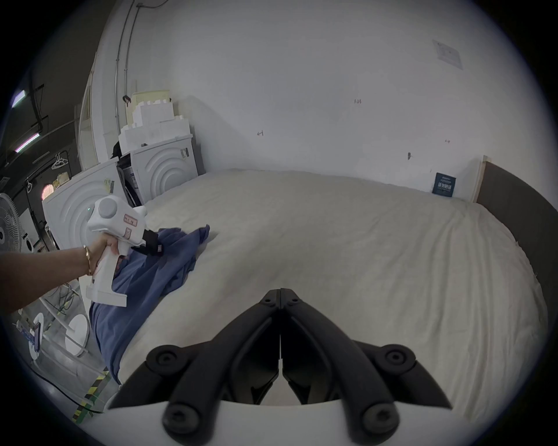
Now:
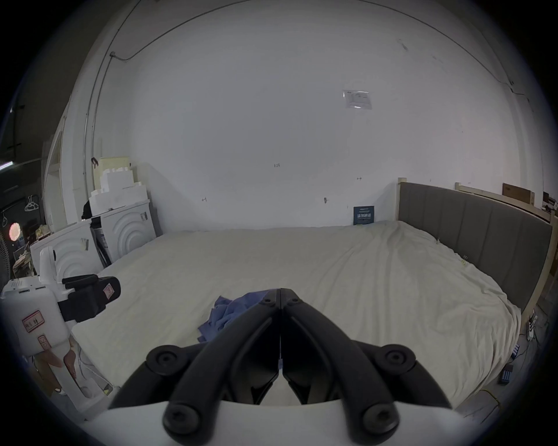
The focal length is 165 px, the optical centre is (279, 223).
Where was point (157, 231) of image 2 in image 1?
[200, 169]
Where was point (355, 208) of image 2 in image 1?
[437, 174]
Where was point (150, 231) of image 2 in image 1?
[191, 169]
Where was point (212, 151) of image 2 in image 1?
[273, 78]
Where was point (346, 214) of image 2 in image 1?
[427, 178]
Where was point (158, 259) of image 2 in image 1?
[198, 199]
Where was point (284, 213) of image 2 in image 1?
[359, 160]
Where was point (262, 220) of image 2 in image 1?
[331, 165]
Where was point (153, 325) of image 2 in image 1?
[179, 305]
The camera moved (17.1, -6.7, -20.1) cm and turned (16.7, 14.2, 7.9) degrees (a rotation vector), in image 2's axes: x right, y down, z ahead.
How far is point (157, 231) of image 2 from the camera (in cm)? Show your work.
Same point in image 1: (200, 169)
Lens distortion: too large to triangulate
Estimated depth ~ 146.2 cm
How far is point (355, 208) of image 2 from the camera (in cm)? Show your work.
Same point in image 1: (437, 174)
Lens distortion: too large to triangulate
Estimated depth ~ 118.5 cm
